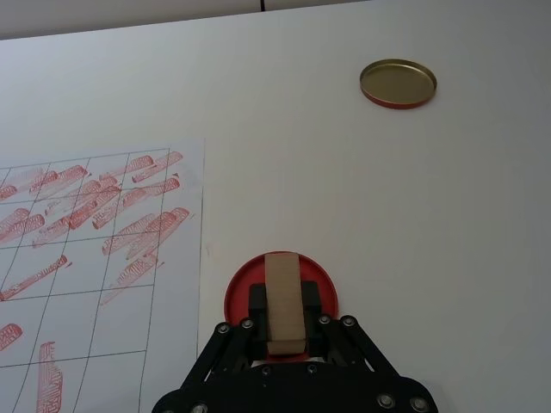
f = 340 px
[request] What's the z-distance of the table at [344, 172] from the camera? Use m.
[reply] 0.252 m
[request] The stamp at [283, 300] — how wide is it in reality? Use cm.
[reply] 1.7 cm
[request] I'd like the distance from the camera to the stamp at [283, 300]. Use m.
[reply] 0.164 m
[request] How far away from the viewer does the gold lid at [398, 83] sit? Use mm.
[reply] 296 mm
